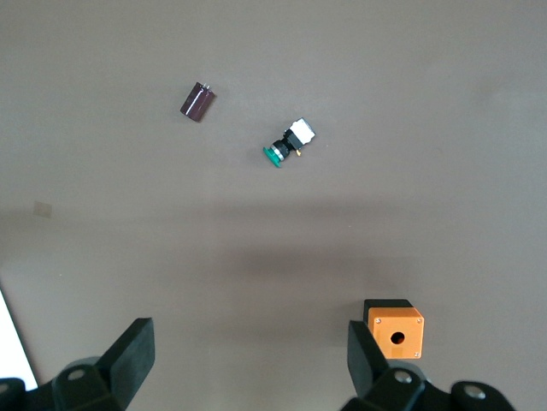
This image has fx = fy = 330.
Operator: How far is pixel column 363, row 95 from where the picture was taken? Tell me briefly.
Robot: Its depth is about 0.507 m.
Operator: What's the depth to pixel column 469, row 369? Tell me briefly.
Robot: The depth is 0.589 m.
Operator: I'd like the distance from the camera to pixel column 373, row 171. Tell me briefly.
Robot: It's about 0.528 m away.
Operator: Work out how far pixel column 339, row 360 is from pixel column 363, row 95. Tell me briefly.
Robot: About 0.453 m apart.
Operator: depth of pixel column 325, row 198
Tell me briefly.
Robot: Looks like 0.537 m.
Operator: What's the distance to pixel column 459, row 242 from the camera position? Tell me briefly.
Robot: Maybe 0.547 m.
